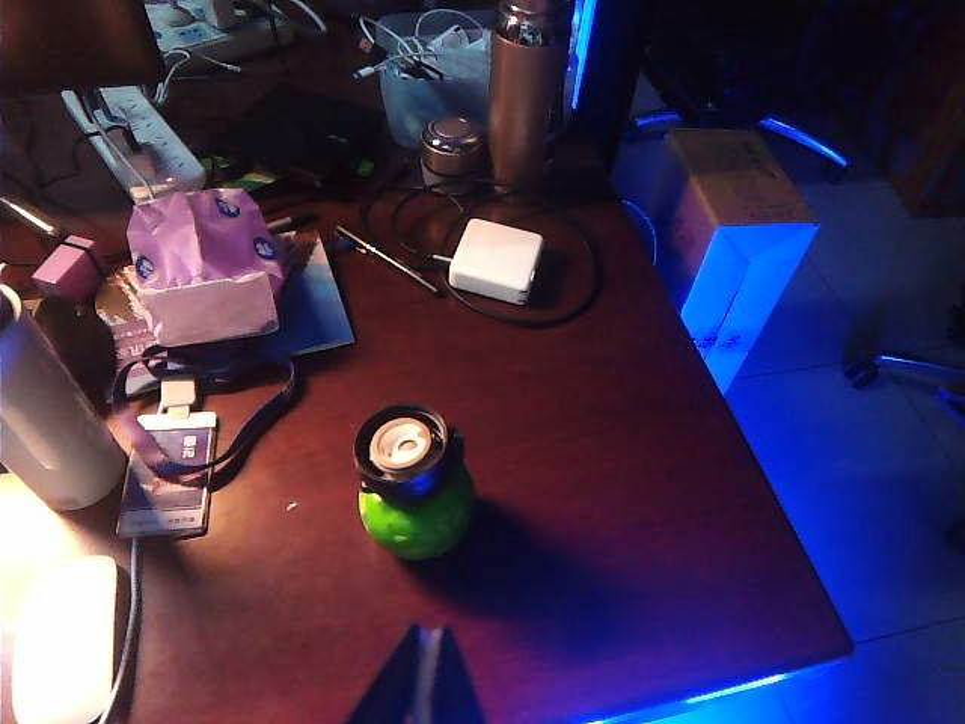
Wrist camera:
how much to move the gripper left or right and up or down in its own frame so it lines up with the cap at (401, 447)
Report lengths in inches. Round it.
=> left: 2 in and down: 7 in
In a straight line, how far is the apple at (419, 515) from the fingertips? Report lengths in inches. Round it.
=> approx. 15 in
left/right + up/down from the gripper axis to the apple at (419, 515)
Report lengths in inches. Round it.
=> left: 2 in and down: 9 in
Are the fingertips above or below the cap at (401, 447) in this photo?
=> below
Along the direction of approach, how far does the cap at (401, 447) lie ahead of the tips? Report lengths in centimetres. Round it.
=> approx. 29 cm
